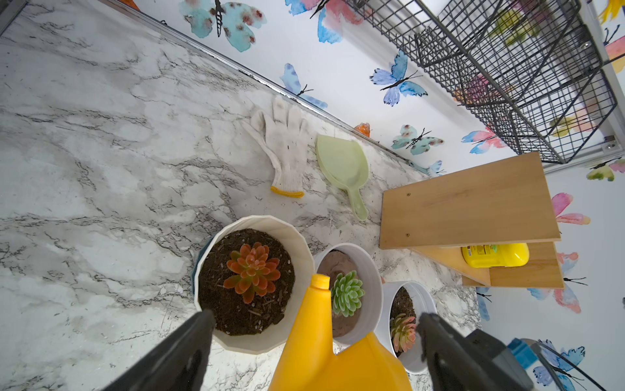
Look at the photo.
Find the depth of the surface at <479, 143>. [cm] 65.0
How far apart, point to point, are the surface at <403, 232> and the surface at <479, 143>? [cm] 39.4
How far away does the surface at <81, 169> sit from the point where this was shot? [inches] 11.1
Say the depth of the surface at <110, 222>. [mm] 284
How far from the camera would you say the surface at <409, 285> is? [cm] 41.2
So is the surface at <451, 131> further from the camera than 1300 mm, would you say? no
